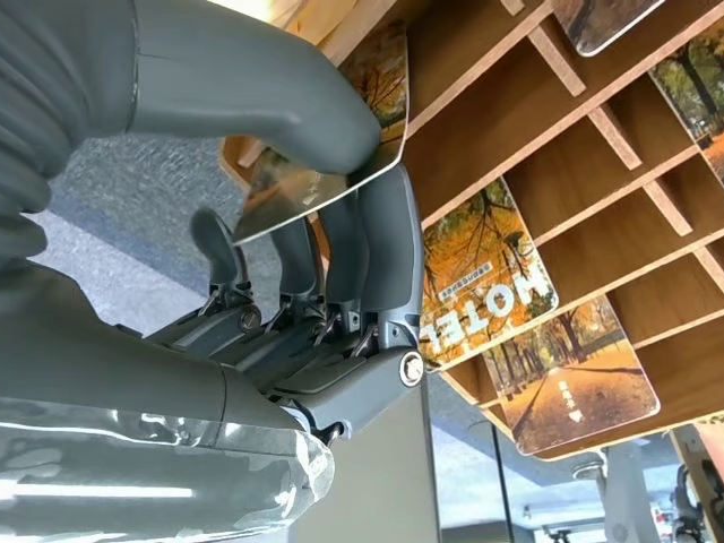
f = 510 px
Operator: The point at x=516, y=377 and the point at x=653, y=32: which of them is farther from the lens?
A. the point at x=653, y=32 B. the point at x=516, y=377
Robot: B. the point at x=516, y=377
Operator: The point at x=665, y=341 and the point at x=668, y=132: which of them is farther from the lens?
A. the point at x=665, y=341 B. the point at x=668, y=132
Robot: A. the point at x=665, y=341
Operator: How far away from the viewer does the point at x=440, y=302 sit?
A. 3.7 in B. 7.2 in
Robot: B. 7.2 in
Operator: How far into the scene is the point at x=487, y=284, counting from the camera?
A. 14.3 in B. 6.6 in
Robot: B. 6.6 in
